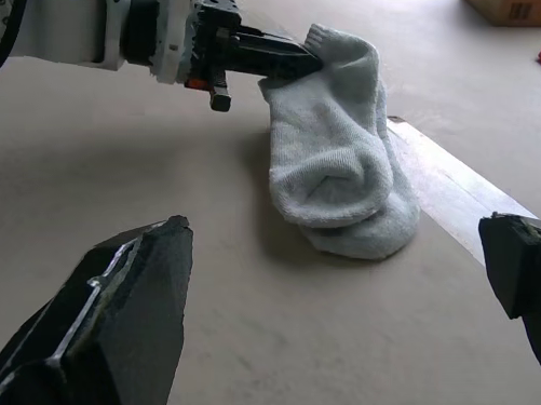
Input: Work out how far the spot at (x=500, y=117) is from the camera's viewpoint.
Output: 344 millimeters from the camera.
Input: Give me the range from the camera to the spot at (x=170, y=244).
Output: Somewhere near 89 millimeters.
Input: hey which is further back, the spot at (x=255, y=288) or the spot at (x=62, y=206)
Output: It would be the spot at (x=62, y=206).
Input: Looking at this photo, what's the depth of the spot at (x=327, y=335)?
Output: About 204 millimeters.
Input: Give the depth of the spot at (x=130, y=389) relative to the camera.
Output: I'd say 69 millimeters.
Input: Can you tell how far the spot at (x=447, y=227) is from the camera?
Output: Maybe 253 millimeters.
